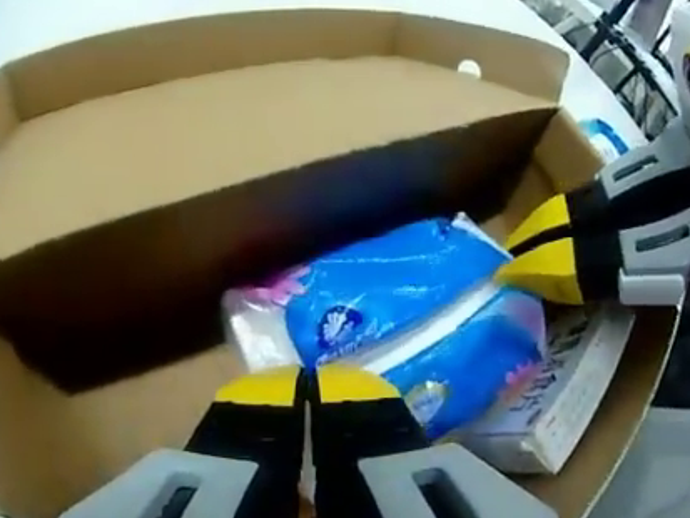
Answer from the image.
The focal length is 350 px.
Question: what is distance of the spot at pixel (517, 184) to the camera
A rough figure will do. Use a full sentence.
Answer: Measured from the camera, the spot at pixel (517, 184) is 9 inches away.

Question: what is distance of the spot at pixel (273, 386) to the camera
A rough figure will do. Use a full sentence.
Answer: Measured from the camera, the spot at pixel (273, 386) is 4 inches away.

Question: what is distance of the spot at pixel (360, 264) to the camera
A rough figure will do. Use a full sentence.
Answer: Measured from the camera, the spot at pixel (360, 264) is 6 inches away.

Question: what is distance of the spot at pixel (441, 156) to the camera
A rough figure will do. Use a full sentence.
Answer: Measured from the camera, the spot at pixel (441, 156) is 5 inches away.

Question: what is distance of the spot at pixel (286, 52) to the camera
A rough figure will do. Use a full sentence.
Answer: Measured from the camera, the spot at pixel (286, 52) is 8 inches away.

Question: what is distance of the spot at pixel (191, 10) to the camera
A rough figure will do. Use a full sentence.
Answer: Measured from the camera, the spot at pixel (191, 10) is 9 inches away.

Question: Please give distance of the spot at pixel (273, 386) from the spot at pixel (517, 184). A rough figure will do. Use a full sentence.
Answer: Measured in 3D, the distance from the spot at pixel (273, 386) to the spot at pixel (517, 184) is 8 inches.

